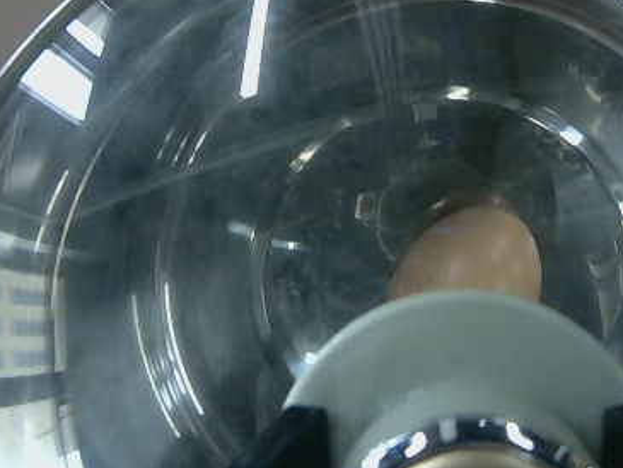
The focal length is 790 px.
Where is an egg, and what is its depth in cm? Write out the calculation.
Pixel: (482, 246)
Edges: (405, 251), (539, 253)
Span in the image = √((539 - 405)² + (253 - 251)²) = 134 px
Real span ≈ 4.1 cm
Depth = focal length · real span / span in the image = 790 · 4.1 / 134 = 24.2 cm
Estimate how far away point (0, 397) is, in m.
0.191
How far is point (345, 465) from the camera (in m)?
0.136
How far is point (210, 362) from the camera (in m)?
0.250
